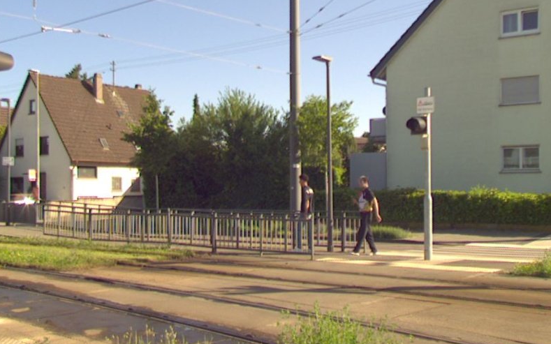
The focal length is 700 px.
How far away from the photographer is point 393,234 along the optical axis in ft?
73.5

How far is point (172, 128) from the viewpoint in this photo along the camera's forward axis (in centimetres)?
2994

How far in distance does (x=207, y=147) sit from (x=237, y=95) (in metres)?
2.81

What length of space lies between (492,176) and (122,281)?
21641mm

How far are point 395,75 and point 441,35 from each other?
103 inches

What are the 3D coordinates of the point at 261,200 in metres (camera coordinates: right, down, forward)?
(-0.63, 1.21, 30.28)

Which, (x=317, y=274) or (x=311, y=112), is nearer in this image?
(x=317, y=274)

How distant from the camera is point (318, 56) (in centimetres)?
1646

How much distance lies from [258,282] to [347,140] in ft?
45.6

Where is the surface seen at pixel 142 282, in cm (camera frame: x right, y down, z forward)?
(-218, 176, 1127)

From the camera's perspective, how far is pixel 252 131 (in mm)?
29547

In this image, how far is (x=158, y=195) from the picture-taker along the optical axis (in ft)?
113

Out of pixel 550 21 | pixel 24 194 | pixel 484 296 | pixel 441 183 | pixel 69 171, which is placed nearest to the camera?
pixel 484 296

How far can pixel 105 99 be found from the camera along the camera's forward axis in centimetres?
5430

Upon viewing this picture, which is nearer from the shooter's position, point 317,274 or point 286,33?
point 317,274

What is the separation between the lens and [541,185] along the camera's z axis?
93.9 feet

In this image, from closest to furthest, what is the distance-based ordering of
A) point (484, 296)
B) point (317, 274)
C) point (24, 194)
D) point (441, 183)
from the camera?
1. point (484, 296)
2. point (317, 274)
3. point (441, 183)
4. point (24, 194)

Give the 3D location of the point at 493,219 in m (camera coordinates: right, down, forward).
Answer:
(7.44, 1.58, 24.27)

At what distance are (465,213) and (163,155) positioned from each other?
12586 mm

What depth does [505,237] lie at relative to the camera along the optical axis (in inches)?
892

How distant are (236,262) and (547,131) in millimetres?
18356

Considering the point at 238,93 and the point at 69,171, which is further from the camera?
the point at 69,171

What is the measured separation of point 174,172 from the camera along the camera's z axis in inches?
1319
